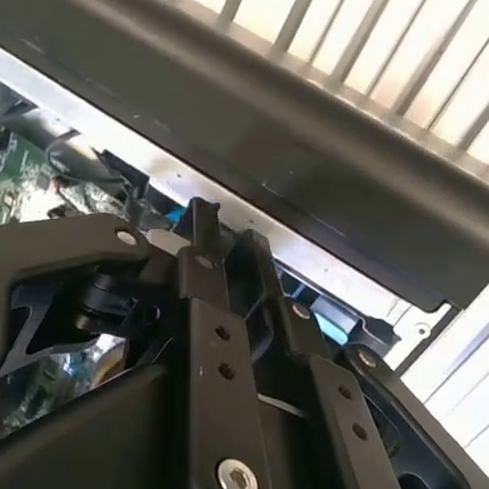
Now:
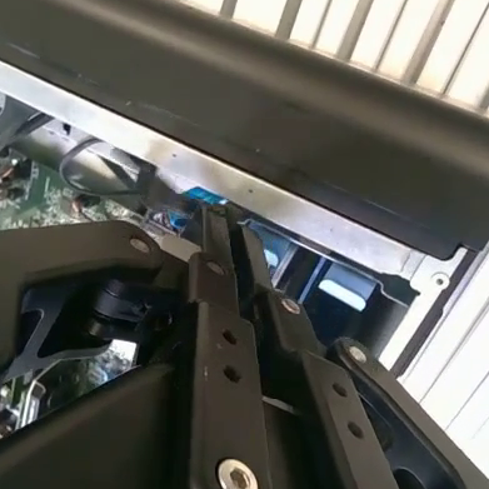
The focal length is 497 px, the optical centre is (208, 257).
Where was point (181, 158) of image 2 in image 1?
[186, 180]
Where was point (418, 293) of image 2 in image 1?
[399, 338]
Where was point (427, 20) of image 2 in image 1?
[427, 48]
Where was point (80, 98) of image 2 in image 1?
[86, 102]
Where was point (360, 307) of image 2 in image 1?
[341, 339]
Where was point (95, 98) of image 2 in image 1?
[101, 104]
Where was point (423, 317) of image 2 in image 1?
[401, 360]
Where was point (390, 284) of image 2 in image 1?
[374, 325]
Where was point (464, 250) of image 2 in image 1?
[448, 306]
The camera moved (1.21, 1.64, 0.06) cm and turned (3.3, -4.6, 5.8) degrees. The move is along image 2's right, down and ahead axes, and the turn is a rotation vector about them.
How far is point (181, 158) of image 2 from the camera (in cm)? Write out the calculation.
Match in image 1: (186, 180)
Lens distortion: small
With the camera's turn undone = (186, 180) rotated by (-3.3, 4.6, -5.8) degrees = (220, 210)
Disparity in y = 210 - 158 = 52 px
Pixels from centre = 210 - 257 = -47 px
Depth = (focal length * move down - pixels from centre * move ahead) / disparity = (497 * 1.64 - (-47) * 0.06) / 52 = (815.08 - (-2.82)) / 52 = 817.9 / 52 = 15.7 cm
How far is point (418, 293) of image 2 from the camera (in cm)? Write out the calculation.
Match in image 1: (399, 338)
Lens distortion: small
With the camera's turn undone = (399, 338) rotated by (-3.3, 4.6, -5.8) degrees = (458, 348)
Disparity in y = 348 - 293 = 55 px
Pixels from centre = 348 - 257 = 91 px
Depth = (focal length * move down - pixels from centre * move ahead) / disparity = (497 * 1.64 - 91 * 0.06) / 55 = (815.08 - 5.46) / 55 = 809.62 / 55 = 14.7 cm
